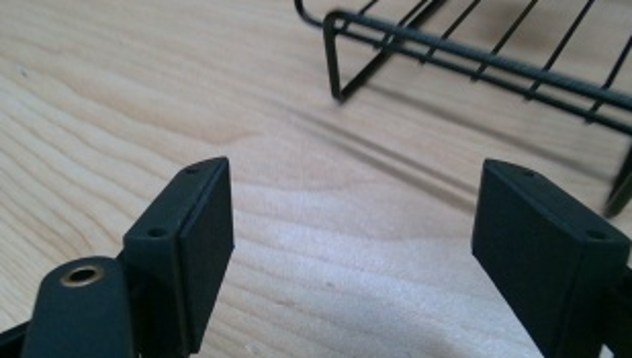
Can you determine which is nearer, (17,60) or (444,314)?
(444,314)

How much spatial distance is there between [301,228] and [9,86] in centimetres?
17.9

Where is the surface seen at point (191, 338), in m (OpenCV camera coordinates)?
(-0.021, 0.027, 0.075)

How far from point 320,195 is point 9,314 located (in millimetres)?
110

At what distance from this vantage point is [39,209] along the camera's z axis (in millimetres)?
171

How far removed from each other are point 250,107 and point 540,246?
0.463ft

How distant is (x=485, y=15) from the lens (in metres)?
0.219

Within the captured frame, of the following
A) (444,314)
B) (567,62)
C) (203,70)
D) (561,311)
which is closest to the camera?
(561,311)

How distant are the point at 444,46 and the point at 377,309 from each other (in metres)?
0.082

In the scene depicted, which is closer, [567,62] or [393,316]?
[393,316]

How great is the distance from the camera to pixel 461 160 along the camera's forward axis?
164 mm

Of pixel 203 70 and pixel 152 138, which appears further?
pixel 203 70

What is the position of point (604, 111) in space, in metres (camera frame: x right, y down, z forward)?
(0.112, -0.026, 0.171)

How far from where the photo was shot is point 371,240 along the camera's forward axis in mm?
148

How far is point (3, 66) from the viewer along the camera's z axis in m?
0.238

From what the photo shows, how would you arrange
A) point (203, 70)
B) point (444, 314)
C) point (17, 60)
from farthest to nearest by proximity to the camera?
point (17, 60) → point (203, 70) → point (444, 314)

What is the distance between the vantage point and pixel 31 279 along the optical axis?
0.500ft

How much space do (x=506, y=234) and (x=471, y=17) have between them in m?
0.164

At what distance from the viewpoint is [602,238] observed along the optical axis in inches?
2.76

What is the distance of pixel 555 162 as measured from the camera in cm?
15.9

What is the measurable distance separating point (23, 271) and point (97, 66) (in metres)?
0.116

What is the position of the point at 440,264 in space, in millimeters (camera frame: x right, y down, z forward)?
(39, 27, 139)

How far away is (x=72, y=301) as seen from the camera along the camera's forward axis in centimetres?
6.1
